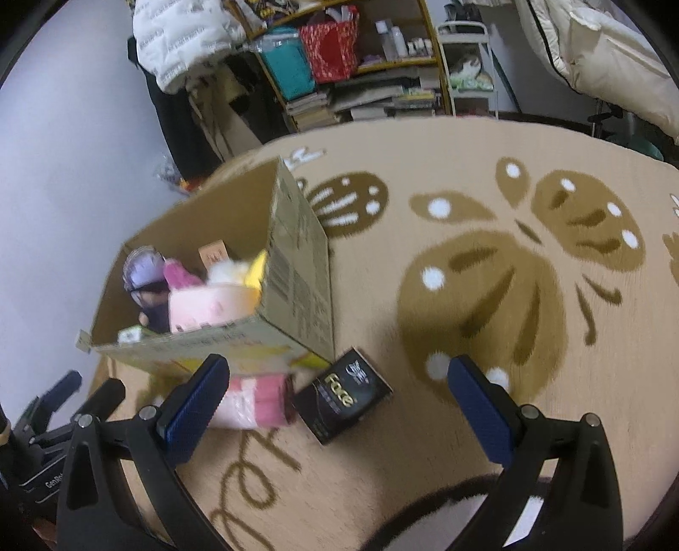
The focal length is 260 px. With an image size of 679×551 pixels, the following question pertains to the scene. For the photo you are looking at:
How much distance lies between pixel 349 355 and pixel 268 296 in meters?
0.088

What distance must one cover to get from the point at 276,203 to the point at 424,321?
0.145 m

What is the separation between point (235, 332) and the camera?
5.25 inches

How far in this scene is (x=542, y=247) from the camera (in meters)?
0.193

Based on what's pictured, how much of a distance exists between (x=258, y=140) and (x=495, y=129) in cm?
107.2

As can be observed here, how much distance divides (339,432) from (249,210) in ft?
0.683

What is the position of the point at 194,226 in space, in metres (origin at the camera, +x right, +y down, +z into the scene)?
(-0.156, -0.060, 0.246)

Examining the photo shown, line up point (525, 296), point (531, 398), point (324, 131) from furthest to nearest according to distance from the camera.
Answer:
point (324, 131)
point (525, 296)
point (531, 398)

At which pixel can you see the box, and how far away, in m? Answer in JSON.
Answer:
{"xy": [293, 271], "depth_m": 0.168}

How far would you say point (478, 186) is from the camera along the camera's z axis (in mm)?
257

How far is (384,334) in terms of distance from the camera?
0.694ft

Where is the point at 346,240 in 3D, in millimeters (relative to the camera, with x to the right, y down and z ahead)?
(8, -44, 276)

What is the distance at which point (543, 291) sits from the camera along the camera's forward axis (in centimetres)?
17.6

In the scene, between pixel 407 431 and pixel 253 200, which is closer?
pixel 407 431

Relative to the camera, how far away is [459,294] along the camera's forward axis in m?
0.205

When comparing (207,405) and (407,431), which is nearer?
(207,405)

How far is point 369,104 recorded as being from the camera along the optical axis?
3.036ft

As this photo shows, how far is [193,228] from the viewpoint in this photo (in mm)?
248
